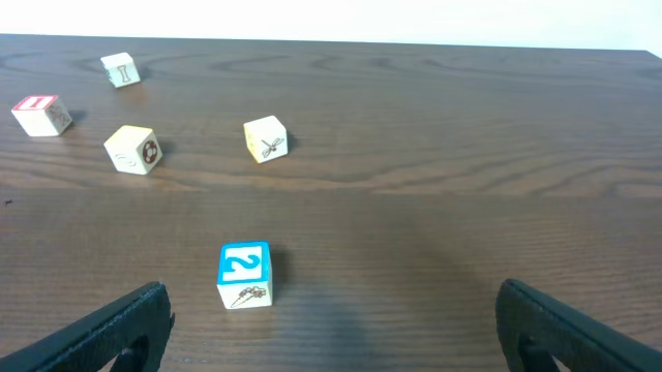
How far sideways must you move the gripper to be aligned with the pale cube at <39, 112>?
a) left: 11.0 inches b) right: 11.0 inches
a
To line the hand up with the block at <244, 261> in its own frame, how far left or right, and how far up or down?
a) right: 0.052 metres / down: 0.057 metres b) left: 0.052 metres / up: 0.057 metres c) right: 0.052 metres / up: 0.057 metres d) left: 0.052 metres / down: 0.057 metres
d
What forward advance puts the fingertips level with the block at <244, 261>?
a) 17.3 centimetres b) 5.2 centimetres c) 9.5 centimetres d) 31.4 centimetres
c
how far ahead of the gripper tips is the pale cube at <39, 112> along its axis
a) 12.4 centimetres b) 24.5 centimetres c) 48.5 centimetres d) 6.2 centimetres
b
